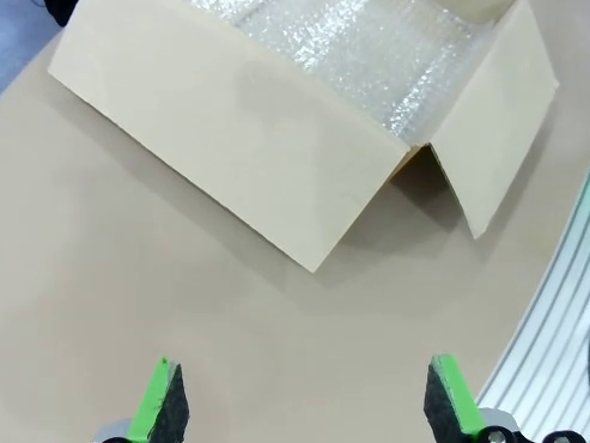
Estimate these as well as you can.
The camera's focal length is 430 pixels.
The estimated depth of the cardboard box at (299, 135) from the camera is 0.335 m.
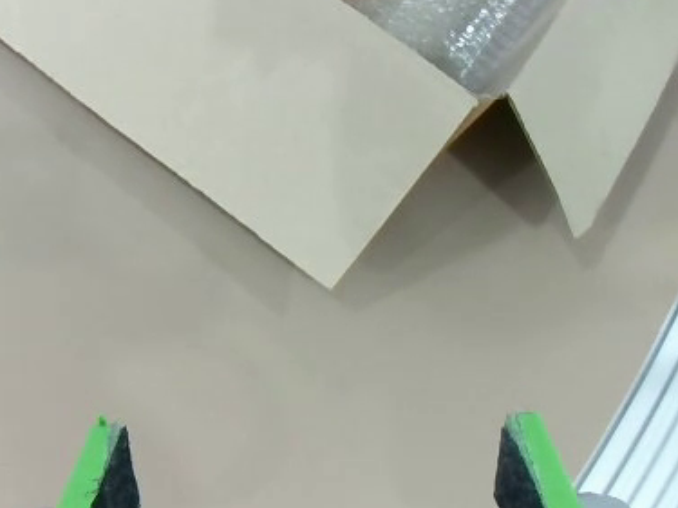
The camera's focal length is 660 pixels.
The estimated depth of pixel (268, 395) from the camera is 0.376 m.
